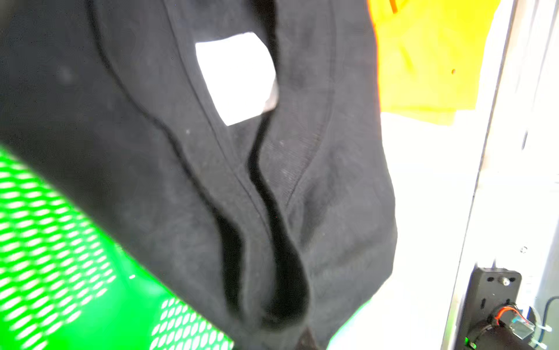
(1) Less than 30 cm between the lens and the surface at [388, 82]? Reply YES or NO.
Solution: YES.
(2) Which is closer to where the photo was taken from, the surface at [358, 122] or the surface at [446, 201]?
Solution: The surface at [358, 122].
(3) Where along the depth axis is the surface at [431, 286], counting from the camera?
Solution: Approx. 27.1 cm.
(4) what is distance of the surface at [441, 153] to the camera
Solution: Approx. 24.4 cm.
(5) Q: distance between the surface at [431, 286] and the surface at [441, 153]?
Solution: Approx. 17.2 cm.
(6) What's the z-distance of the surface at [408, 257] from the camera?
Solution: Approx. 26.0 cm.
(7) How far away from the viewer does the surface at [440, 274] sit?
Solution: Approx. 27.0 cm.
